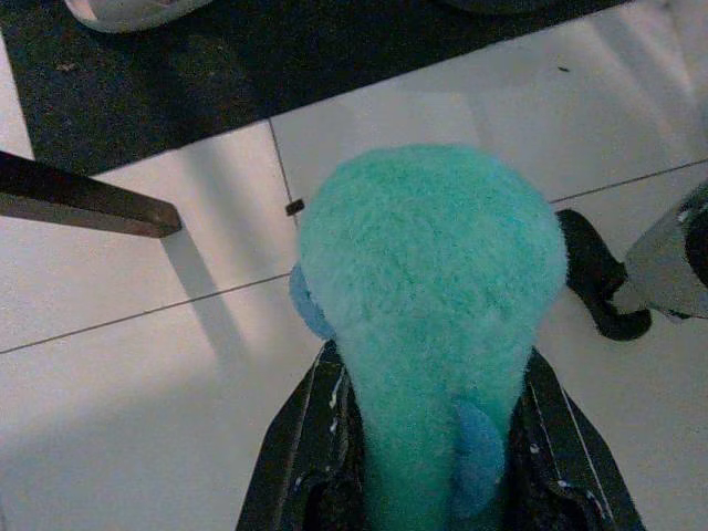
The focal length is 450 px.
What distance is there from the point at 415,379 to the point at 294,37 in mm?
686

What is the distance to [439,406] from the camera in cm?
6.7

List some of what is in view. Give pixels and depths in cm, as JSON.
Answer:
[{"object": "teal plush keychain", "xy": [426, 332], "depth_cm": 6.7}, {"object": "white tiled floor", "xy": [133, 376], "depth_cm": 66.0}]

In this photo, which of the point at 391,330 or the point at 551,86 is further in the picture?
the point at 551,86

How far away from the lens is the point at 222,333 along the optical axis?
64.5cm

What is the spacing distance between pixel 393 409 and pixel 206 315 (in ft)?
2.046

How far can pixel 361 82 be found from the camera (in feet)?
2.092

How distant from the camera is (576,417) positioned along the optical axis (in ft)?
0.247

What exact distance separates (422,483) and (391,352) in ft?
0.070

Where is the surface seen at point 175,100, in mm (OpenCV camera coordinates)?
(-269, -245, 671)

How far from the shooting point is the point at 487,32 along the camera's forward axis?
2.052ft

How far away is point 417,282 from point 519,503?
38 millimetres

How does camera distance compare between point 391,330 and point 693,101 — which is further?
point 693,101

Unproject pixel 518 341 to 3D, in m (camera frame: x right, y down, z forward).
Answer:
(0.023, 0.011, 0.066)

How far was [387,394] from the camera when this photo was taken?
68mm

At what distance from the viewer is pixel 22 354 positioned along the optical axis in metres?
0.687

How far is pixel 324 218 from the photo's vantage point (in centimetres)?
7.8
